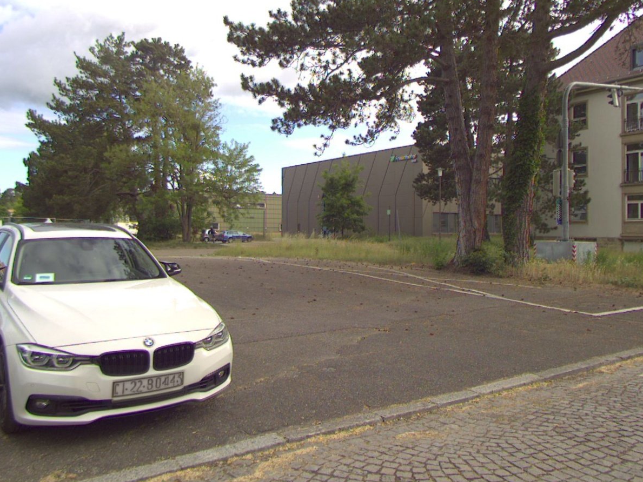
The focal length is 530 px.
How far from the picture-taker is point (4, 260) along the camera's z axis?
15.8 feet

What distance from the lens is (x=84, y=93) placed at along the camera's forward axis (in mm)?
46265

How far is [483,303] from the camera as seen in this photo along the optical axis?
404 inches

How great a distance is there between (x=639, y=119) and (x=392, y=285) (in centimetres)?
3897

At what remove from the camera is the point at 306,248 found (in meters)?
24.6

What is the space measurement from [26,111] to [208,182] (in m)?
17.1

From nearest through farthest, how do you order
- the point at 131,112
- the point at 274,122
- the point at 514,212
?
the point at 514,212 → the point at 274,122 → the point at 131,112

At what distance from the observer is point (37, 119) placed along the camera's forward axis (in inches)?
1672

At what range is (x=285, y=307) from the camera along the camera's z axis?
927cm

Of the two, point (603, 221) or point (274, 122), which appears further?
point (603, 221)

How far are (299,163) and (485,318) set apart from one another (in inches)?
2589

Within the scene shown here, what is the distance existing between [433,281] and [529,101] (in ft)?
22.1

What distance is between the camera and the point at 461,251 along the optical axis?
16.7 meters

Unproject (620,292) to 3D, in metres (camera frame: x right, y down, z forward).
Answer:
(6.45, 1.05, 12.21)

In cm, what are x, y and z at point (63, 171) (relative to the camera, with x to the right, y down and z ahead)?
(-2068, -533, 4084)

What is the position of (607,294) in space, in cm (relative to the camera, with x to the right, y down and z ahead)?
(604, 109, 1194)

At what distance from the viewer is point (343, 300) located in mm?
10258

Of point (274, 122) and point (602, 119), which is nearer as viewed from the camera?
point (274, 122)

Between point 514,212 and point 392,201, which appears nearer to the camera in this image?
point 514,212

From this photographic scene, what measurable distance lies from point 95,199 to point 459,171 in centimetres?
3827

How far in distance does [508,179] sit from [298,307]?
10.2 metres

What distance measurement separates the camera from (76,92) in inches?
1816

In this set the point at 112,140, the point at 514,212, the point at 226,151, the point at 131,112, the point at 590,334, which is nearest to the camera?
the point at 590,334
